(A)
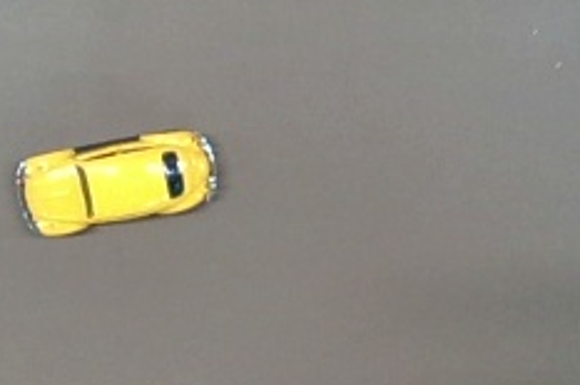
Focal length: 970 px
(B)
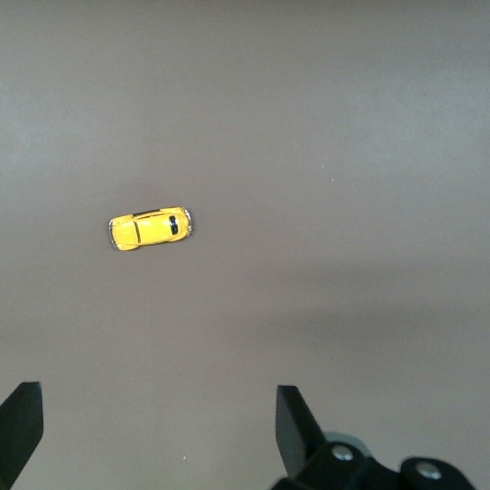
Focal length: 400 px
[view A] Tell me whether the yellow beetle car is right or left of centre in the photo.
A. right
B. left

B

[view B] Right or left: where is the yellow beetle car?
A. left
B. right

A

